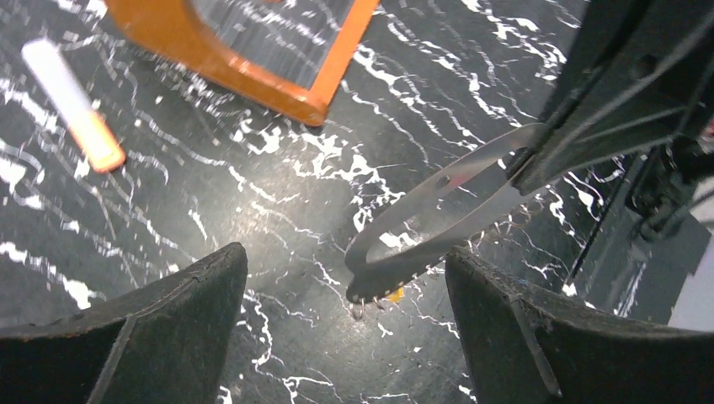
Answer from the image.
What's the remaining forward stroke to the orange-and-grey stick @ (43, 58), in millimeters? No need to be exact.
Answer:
193 millimeters
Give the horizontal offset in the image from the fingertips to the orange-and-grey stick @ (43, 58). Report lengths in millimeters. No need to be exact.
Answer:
244 millimeters to the left
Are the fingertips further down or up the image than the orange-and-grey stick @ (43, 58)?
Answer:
down
